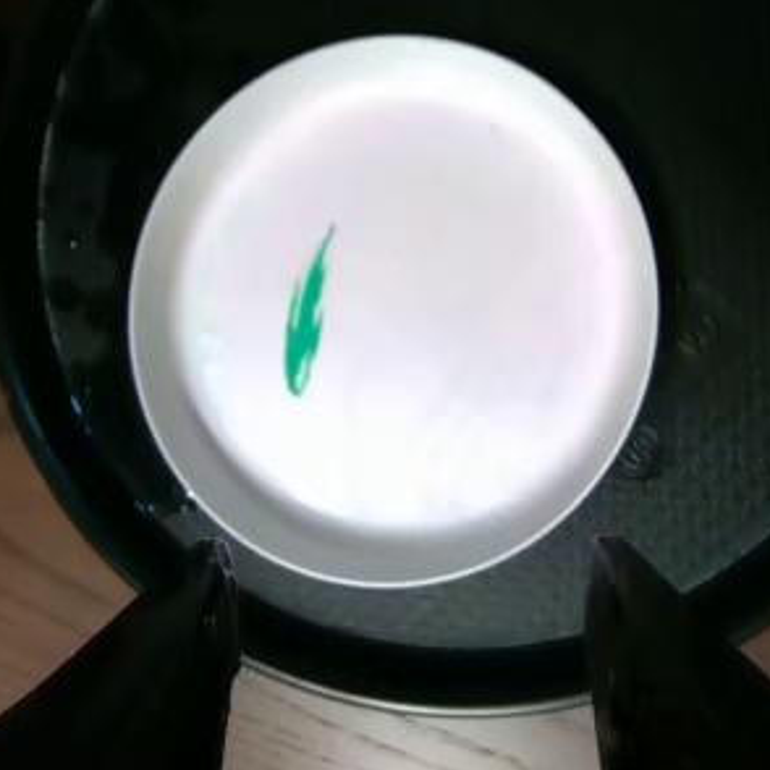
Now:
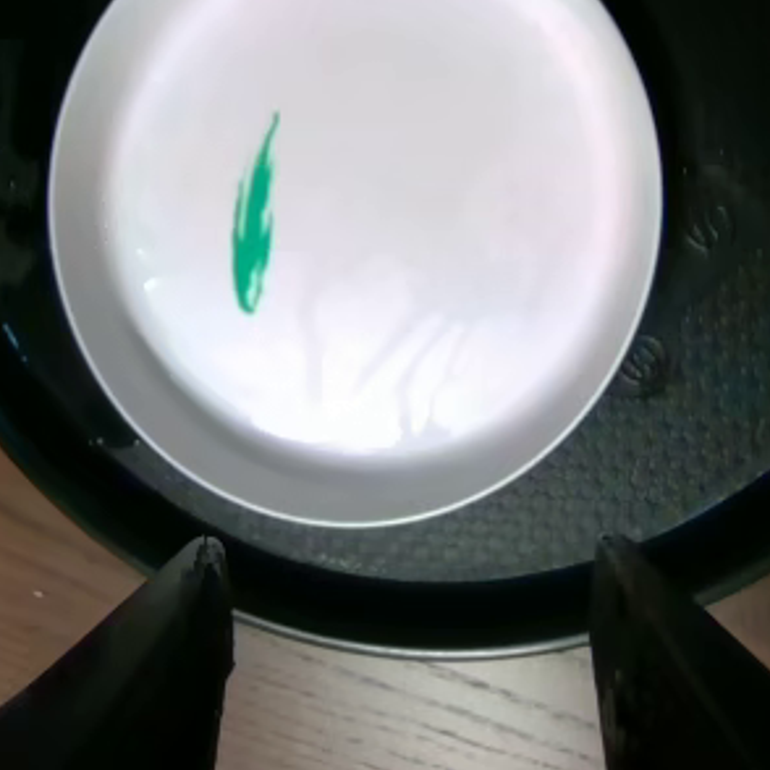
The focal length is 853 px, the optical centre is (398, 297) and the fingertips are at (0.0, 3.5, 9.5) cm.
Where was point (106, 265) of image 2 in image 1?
[172, 348]
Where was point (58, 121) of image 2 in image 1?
[146, 222]
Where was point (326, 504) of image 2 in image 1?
[353, 566]
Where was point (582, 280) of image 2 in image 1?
[589, 377]
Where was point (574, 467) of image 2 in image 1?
[580, 543]
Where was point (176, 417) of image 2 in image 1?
[225, 485]
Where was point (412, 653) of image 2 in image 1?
[422, 710]
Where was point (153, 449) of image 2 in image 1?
[203, 511]
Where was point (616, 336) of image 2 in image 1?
[618, 425]
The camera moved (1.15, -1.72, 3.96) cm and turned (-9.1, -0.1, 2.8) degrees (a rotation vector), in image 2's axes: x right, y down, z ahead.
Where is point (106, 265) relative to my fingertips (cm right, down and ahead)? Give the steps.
Match in image 1: (172, 348)
Lens distortion: small
With the camera's turn undone = (172, 348) rotated by (9.1, 0.1, -2.8) degrees = (173, 223)
Disparity in x = 173 - 106 = 67 px
Pixels from centre = 173 - 398 = -225 px
Depth = (focal length * move right - pixels from centre * move ahead) / disparity = (853 * 1.15 - (-225) * 3.96) / 67 = (980.95 - (-891)) / 67 = 1871.95 / 67 = 27.9 cm
Right of the camera = (x - centre x) * depth / focal length = (106 - 398) * 27.9 / 853 = -9.6 cm
Down from the camera = (y - centre y) * depth / focal length = (265 - 297) * 27.9 / 853 = -1.0 cm
From the fingertips = (right, down, depth) - fingertips = (-9.6, -1.0, 27.9) - (0.0, 3.5, 9.5) = (-9.6, -4.5, 18.4) cm
Between the fingers? no
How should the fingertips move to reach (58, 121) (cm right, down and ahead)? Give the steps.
Match in image 1: (146, 222)
Lens distortion: small
With the camera's turn undone = (146, 222) rotated by (9.1, 0.1, -2.8) degrees = (134, 95)
Disparity in x = 134 - 58 = 76 px
Pixels from centre = 134 - 398 = -264 px
Depth = (focal length * move right - pixels from centre * move ahead) / disparity = (853 * 1.15 - (-264) * 3.96) / 76 = (980.95 - (-1045.44)) / 76 = 2026.39 / 76 = 26.7 cm
Right of the camera = (x - centre x) * depth / focal length = (58 - 398) * 26.7 / 853 = -10.6 cm
Down from the camera = (y - centre y) * depth / focal length = (121 - 297) * 26.7 / 853 = -5.5 cm
From the fingertips = (right, down, depth) - fingertips = (-10.6, -5.5, 26.7) - (0.0, 3.5, 9.5) = (-10.6, -9.0, 17.2) cm
Between the fingers? no
